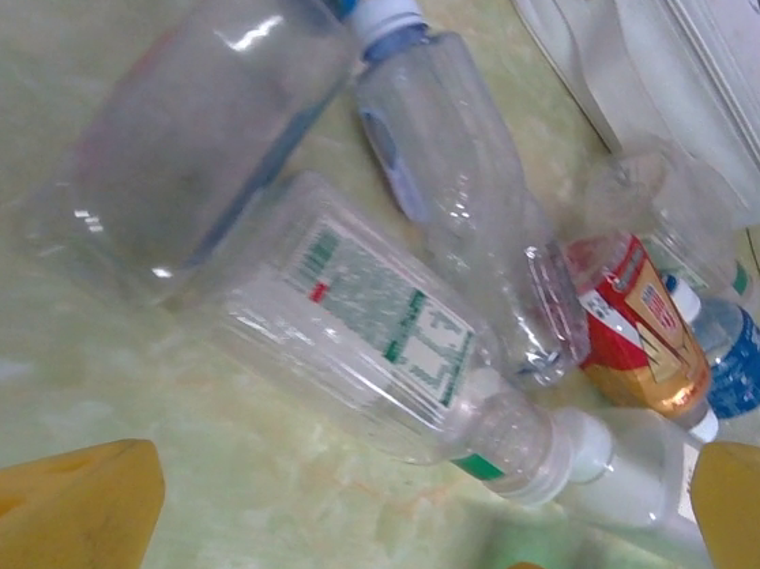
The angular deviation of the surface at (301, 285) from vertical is 86 degrees.
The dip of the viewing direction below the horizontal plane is 56 degrees.
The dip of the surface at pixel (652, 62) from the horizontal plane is 81 degrees.
